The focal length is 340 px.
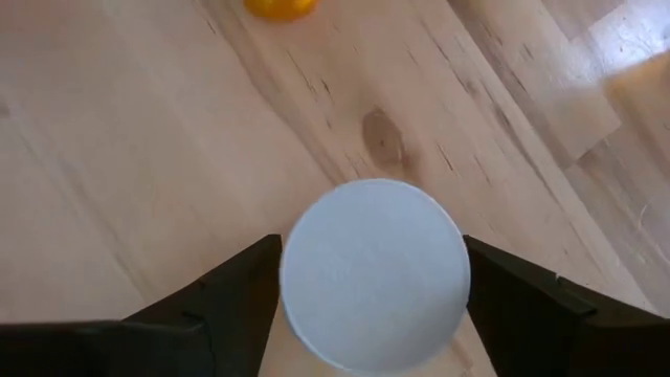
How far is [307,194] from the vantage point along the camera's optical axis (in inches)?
5.66

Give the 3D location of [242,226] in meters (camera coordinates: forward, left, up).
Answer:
(0.138, 0.040, -0.016)

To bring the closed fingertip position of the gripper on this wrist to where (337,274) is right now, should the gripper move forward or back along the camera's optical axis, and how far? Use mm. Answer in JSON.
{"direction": "back", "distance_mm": 32}

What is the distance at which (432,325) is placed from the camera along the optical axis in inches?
3.08

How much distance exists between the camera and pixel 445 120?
0.16 meters

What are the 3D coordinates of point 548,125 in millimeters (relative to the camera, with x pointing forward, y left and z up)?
(165, -101, 31)

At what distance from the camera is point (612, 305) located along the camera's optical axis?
0.06 meters

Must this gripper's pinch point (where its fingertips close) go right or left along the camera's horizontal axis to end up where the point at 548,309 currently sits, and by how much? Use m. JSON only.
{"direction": "right", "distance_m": 0.029}

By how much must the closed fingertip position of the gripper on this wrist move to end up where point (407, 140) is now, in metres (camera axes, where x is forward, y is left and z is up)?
(0.044, -0.019, 0.040)

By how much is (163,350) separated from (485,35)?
0.18 m

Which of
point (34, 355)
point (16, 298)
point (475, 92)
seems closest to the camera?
point (34, 355)

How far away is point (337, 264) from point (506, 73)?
13.9cm

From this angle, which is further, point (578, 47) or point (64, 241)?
point (578, 47)

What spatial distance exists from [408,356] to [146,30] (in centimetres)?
15.4

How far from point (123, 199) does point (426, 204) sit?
117 millimetres

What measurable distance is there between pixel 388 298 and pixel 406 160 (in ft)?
0.28

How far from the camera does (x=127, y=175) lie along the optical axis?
0.436ft

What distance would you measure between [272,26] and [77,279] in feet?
0.42

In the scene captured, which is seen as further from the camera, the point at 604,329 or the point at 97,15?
the point at 97,15

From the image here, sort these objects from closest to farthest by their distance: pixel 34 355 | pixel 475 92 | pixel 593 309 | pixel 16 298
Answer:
1. pixel 34 355
2. pixel 593 309
3. pixel 16 298
4. pixel 475 92

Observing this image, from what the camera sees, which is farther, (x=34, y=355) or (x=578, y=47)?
(x=578, y=47)

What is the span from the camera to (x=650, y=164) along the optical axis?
0.17m

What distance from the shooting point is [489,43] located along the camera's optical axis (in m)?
0.16

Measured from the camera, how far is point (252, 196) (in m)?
0.14

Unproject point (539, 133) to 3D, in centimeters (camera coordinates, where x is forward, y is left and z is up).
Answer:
(16.4, -9.6, 2.7)

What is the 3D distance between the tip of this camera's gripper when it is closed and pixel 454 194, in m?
0.06

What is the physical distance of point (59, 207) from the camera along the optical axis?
5.04 inches
